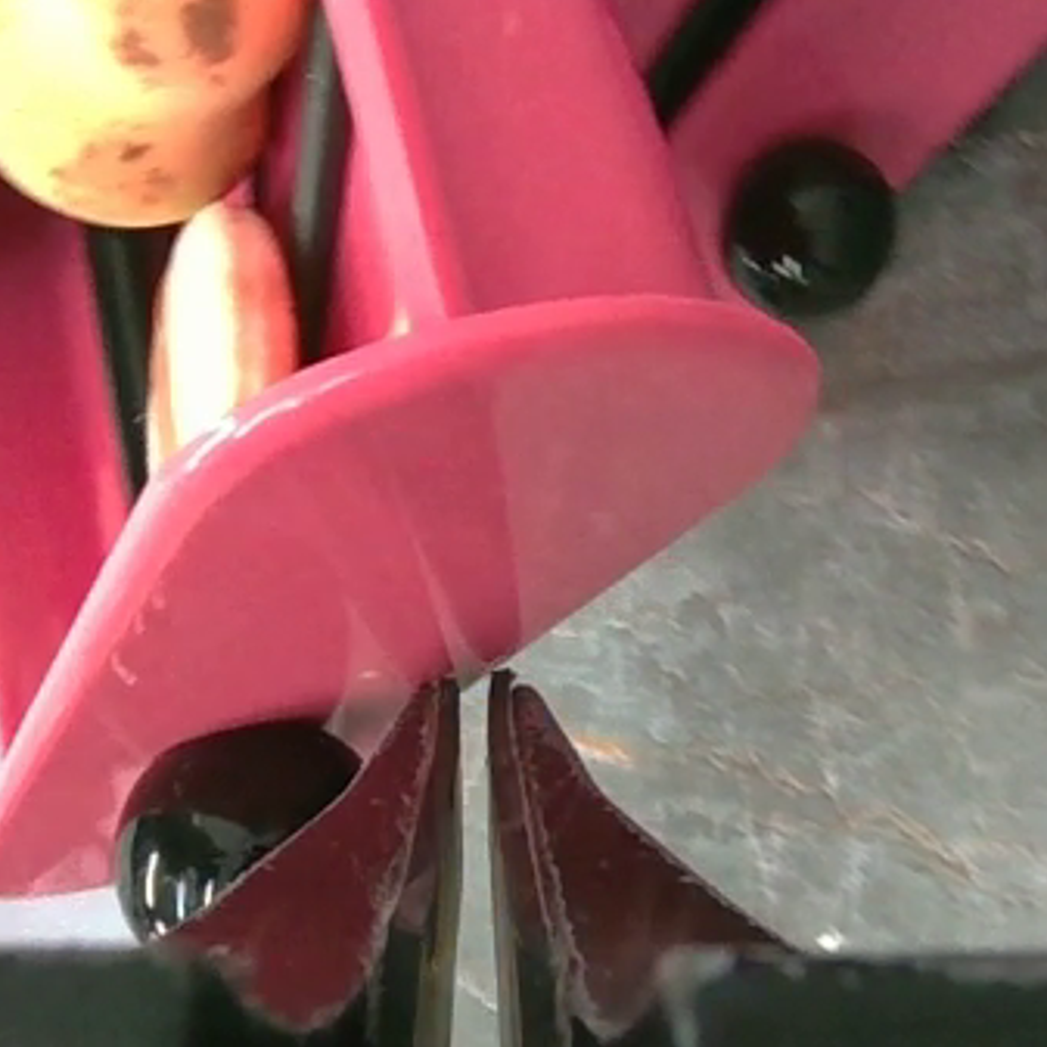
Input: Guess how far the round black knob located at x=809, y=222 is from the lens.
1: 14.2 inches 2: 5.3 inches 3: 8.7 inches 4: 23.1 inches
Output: 3
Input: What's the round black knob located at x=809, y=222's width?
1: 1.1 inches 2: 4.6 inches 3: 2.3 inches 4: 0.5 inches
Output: 1
